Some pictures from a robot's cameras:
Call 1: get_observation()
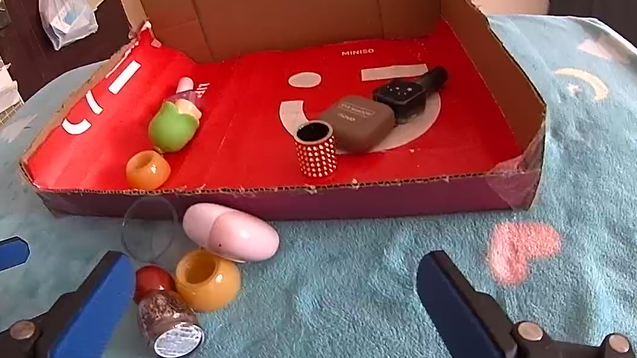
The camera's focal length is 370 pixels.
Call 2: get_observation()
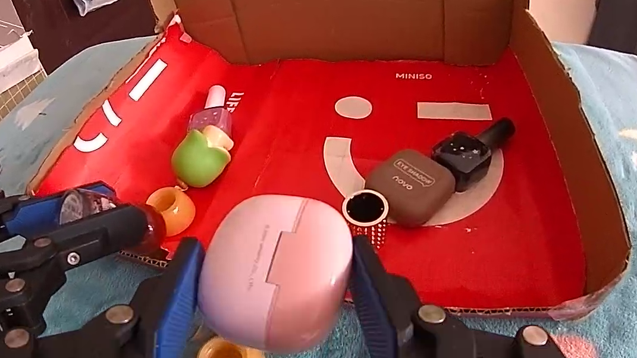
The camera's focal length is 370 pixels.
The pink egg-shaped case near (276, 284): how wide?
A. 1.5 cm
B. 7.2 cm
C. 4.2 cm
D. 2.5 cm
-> C
